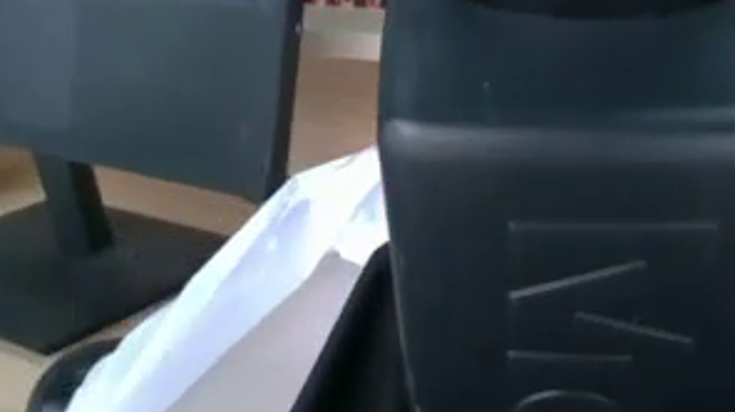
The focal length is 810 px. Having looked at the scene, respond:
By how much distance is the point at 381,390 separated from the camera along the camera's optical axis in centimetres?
9.1

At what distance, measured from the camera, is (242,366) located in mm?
375

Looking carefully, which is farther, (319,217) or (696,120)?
(319,217)

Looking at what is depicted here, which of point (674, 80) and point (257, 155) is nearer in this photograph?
point (674, 80)

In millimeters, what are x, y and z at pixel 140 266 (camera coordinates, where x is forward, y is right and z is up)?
(632, -164, -47)

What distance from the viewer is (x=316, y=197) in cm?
37.4

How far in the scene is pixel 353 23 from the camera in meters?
0.58

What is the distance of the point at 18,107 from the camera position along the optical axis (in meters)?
0.57

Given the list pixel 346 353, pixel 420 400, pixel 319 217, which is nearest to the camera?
pixel 420 400

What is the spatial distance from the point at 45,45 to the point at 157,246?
6.96 inches

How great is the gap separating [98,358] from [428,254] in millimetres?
443

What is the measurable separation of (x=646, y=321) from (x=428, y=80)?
0.085ft

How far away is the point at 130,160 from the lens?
20.07 inches

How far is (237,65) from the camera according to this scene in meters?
0.46

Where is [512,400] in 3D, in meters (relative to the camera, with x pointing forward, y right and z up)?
(0.071, 0.013, -0.018)

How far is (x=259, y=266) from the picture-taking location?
1.191 feet

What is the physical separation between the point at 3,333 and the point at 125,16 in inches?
8.55

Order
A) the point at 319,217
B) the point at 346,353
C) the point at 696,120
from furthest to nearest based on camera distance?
the point at 319,217 > the point at 346,353 > the point at 696,120

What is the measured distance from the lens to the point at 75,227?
634 mm

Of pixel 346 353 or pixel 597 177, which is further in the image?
pixel 346 353

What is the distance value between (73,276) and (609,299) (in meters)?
0.60

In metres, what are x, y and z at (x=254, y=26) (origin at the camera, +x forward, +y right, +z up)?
(0.450, -0.056, 0.092)
